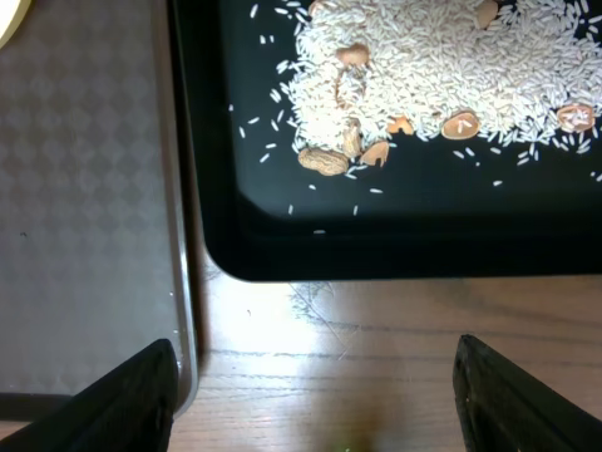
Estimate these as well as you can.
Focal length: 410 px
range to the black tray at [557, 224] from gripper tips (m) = 0.203
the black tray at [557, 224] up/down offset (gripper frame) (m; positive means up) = -0.026
